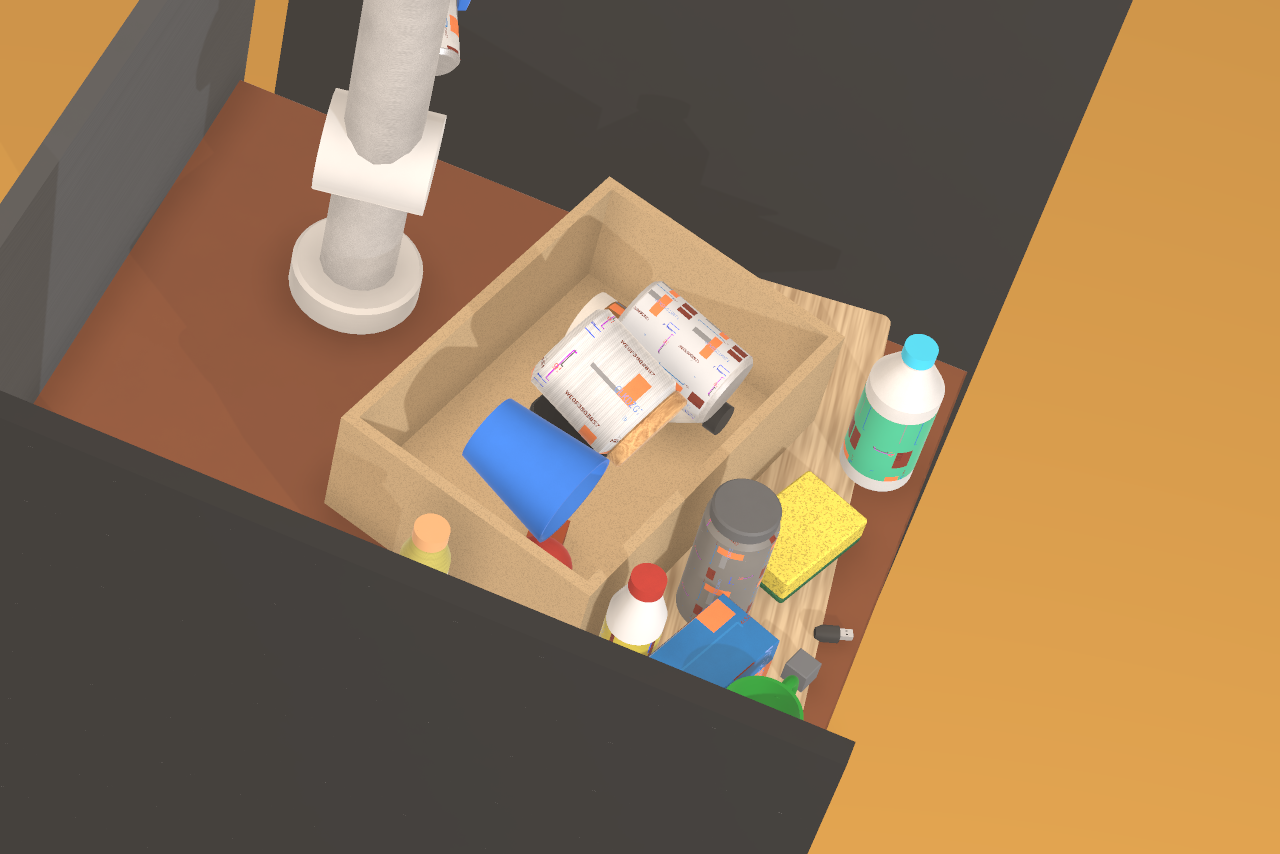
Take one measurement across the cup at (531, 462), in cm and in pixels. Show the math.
True size ≈ 7.5 cm
Opposite edges: (501, 499), (559, 429)
Size in pixels = sqrt((559 - 501)^2 + (499 - 429)^2) = 91 px
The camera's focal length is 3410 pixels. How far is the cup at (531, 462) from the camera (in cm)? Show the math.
Depth = focal length * true size / size in pixels = 3410 * 7.5 / 91 = 281.0 cm
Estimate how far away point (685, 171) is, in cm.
334.0
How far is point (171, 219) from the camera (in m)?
3.076
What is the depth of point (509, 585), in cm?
281.9
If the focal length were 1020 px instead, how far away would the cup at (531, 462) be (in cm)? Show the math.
Depth = focal length * true size / size in pixels = 1020 * 7.5 / 91 = 84.1 cm
